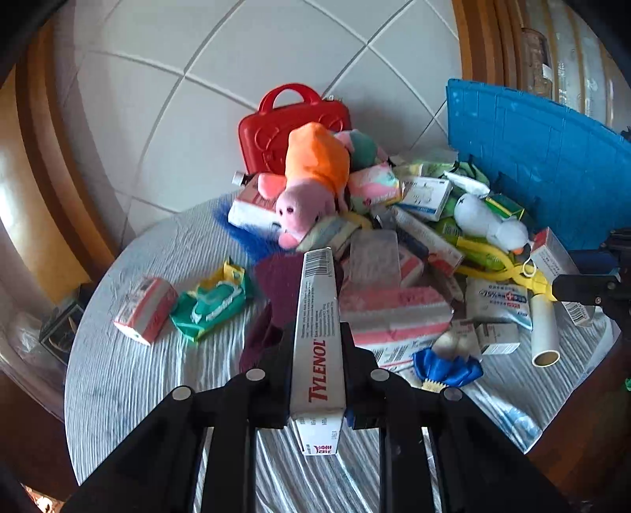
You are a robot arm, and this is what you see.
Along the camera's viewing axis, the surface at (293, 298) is 23.7 cm out.
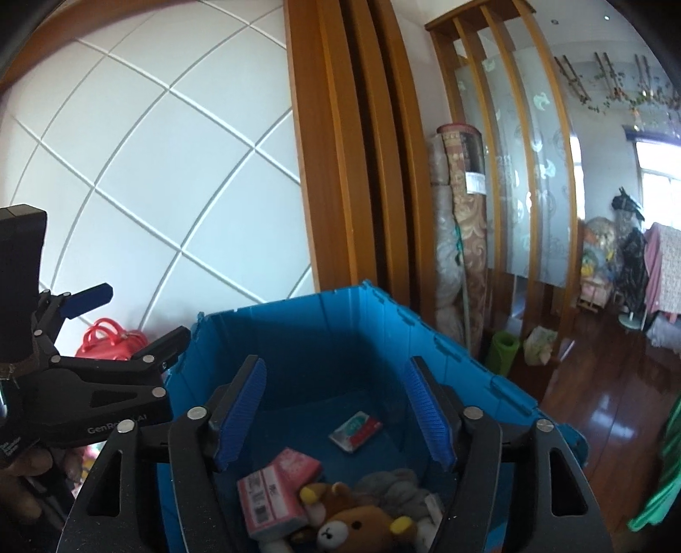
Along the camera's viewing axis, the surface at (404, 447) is 43.3 cm out.
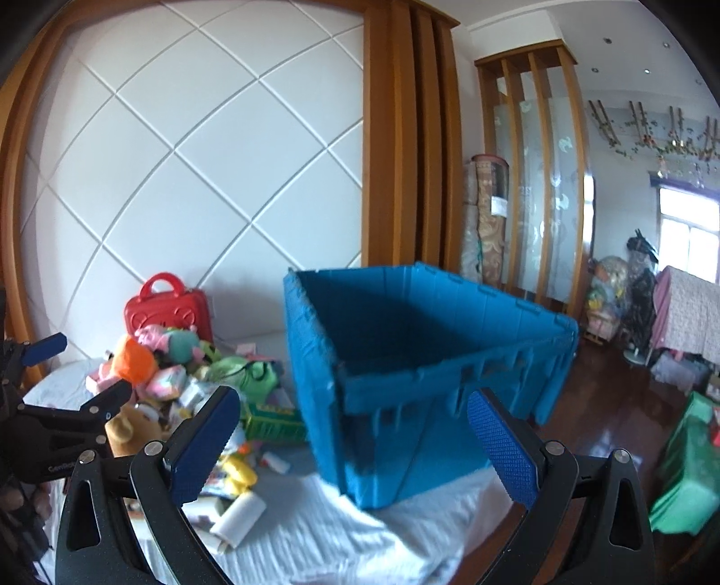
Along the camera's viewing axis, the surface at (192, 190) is 79.4 cm out.
